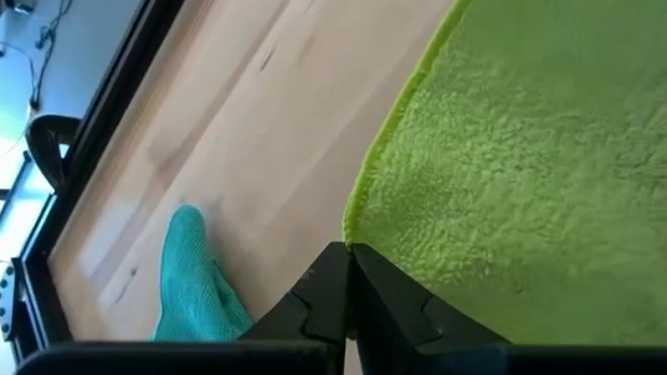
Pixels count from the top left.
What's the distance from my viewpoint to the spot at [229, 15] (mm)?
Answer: 263 mm.
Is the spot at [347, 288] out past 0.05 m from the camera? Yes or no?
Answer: Yes.
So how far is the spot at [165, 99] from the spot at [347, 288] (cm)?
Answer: 27 cm.
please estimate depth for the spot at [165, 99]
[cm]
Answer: 30 cm.
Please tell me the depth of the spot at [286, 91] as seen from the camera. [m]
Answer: 0.23 m.
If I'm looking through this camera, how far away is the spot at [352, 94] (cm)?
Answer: 21 cm.
